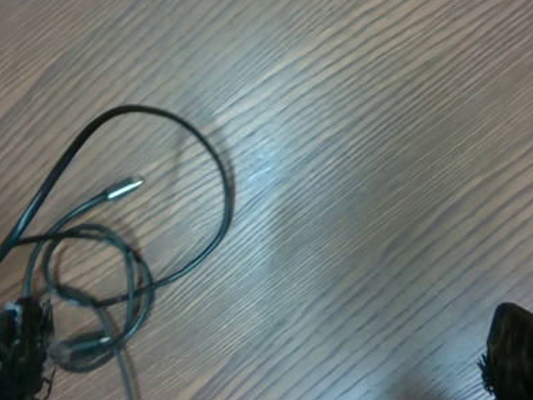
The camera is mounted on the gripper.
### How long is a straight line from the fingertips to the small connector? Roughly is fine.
approx. 295 mm

